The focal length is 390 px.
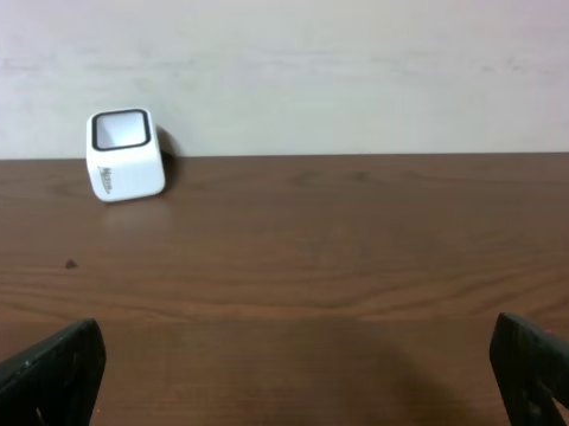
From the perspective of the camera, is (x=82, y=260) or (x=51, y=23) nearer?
(x=82, y=260)

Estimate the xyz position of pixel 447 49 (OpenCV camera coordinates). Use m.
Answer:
(0.230, -0.232, 0.534)

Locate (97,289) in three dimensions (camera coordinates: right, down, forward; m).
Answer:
(-0.173, 0.071, 0.358)

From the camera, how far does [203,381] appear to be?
273mm

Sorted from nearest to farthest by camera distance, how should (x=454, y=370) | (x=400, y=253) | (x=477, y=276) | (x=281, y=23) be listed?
(x=454, y=370), (x=477, y=276), (x=400, y=253), (x=281, y=23)

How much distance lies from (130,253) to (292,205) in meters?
0.194

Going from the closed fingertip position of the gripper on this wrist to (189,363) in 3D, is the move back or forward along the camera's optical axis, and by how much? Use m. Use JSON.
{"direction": "forward", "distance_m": 0.191}

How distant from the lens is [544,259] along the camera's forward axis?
376 mm

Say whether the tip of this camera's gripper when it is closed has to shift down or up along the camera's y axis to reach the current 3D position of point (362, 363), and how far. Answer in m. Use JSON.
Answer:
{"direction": "down", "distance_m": 0.076}

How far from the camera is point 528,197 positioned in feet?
1.587

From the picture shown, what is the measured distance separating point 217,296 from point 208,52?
365 mm

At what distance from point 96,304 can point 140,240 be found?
0.097 m

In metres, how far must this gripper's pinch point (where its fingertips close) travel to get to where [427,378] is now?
0.216

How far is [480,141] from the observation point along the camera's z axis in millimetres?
599

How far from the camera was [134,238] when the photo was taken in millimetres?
429

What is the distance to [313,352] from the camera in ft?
0.956

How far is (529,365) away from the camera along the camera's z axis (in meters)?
0.079

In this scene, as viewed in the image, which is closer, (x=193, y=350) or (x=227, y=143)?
(x=193, y=350)

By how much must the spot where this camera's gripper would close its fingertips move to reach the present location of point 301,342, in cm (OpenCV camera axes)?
(1.2, 6.7, 20.4)

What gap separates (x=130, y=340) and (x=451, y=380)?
24.3 cm

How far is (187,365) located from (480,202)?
0.390m

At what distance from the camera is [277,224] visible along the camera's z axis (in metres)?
0.445

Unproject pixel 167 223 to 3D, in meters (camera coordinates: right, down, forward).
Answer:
(-0.137, 0.012, 0.454)

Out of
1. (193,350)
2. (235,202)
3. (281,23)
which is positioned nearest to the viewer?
(193,350)

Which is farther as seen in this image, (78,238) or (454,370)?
(78,238)

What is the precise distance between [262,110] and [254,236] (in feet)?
0.787

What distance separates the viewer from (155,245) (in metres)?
0.417
